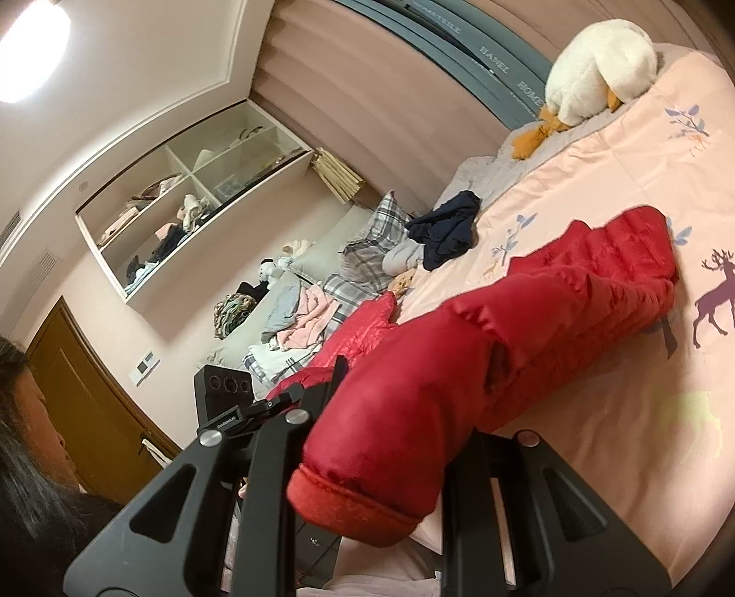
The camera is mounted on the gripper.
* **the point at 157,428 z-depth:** 48.7 inches
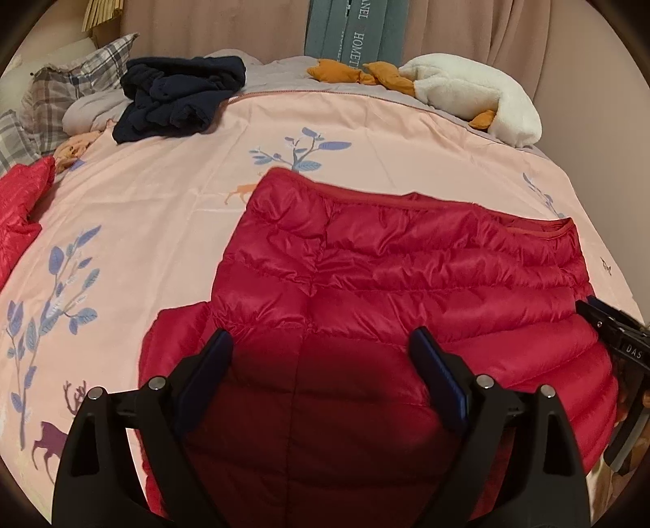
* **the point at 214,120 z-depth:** 16.0 inches
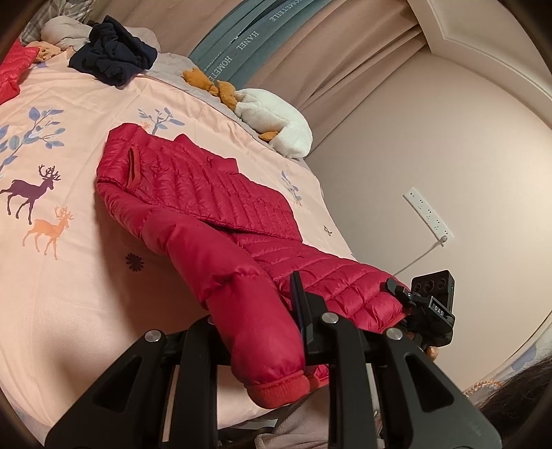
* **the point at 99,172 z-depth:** 7.8 inches
